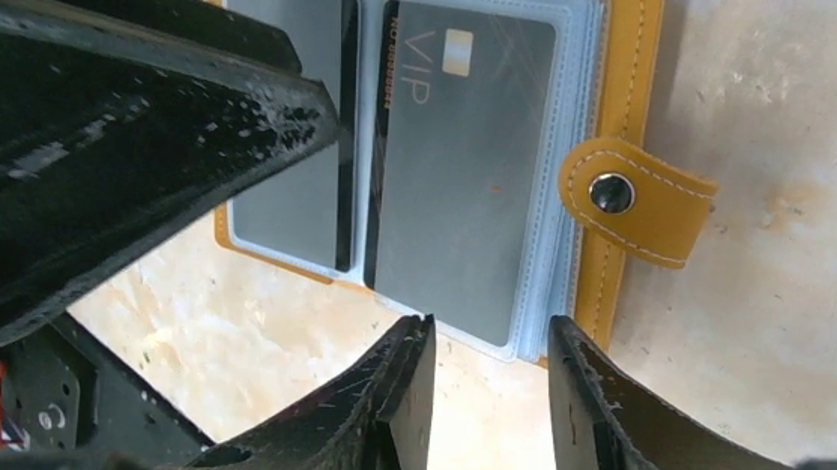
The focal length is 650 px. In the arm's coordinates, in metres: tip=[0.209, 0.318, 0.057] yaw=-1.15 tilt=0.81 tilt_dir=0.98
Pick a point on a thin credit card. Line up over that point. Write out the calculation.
Thin credit card: at (462, 107)
Where the gripper would land: (533, 300)
Error right in the picture ~ -0.021 m
Error up in the picture ~ 0.050 m
Picture right, in the arm's axes = (cos(yaw), sin(yaw)) = (cos(-1.15), sin(-1.15)) = (0.408, -0.913)
Picture up, in the arm's axes = (-sin(yaw), cos(yaw)) = (0.913, 0.408)
Move = error right * picture right + error up * picture up = -0.021 * (0.408, -0.913) + 0.050 * (0.913, 0.408) = (0.037, 0.040) m
New position = tip + move = (0.209, 0.318) + (0.037, 0.040) = (0.246, 0.358) m
Length of the move = sqrt(0.037**2 + 0.040**2) = 0.054 m
Lined up already (within 0.02 m)? 0.054 >= 0.02, so no
